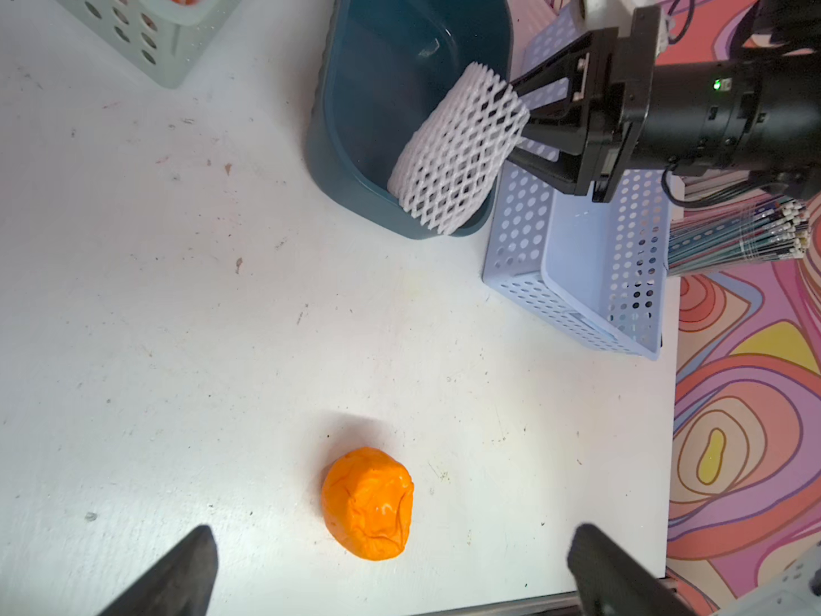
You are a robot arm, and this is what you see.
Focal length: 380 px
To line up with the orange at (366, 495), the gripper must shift left.
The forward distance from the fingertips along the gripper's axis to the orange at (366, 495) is five inches.
